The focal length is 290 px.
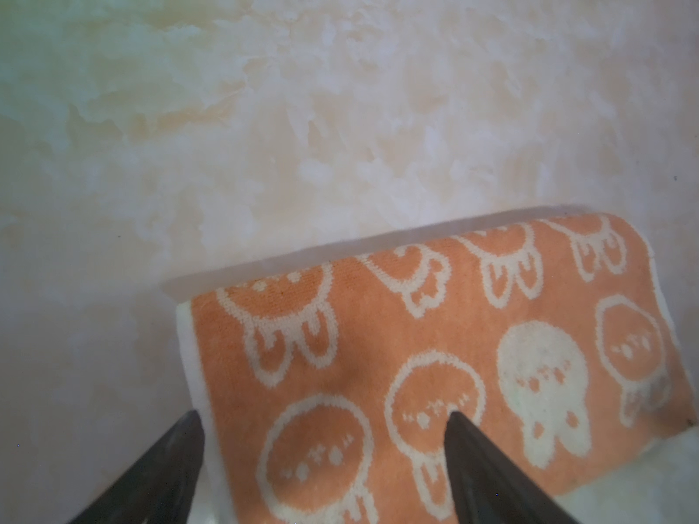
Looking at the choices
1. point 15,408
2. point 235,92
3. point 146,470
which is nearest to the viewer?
point 146,470

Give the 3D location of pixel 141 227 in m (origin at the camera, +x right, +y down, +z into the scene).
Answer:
(-0.094, -0.015, 0.125)

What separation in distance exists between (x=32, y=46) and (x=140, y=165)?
0.223 ft

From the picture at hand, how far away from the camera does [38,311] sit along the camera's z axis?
0.356ft

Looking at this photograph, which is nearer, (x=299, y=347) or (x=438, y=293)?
(x=299, y=347)

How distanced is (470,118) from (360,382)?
165 mm

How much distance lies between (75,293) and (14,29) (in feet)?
0.381

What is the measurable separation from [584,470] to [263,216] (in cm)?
20.0

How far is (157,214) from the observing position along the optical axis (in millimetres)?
128

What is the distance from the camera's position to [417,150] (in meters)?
0.178

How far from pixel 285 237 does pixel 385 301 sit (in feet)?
0.188

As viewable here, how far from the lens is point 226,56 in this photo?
0.147 m

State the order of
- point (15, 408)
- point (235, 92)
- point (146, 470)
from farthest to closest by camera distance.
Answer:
point (235, 92) → point (15, 408) → point (146, 470)

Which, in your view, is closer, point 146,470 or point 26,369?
point 146,470

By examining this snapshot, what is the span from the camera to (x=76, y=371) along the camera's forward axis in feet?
0.362

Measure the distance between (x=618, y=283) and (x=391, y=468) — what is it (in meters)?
0.158

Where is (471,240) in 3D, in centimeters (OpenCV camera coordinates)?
(6.1, -1.0, 15.6)

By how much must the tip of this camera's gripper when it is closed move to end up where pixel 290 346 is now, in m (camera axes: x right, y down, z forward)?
(-0.014, -0.020, 0.021)

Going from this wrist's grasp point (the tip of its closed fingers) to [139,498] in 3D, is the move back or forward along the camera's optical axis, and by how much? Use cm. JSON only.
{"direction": "back", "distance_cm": 3.4}

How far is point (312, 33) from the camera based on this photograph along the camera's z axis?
0.165 metres

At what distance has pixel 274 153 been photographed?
14.9 cm

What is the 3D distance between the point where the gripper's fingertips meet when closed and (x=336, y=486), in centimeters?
4.5

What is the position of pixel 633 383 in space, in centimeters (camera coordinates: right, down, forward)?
(14.8, 6.0, 17.0)

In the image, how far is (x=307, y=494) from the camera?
0.116 meters

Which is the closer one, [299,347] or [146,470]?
[146,470]

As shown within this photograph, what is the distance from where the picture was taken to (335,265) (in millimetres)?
130

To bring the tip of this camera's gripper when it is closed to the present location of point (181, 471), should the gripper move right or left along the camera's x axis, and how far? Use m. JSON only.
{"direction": "left", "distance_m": 0.037}
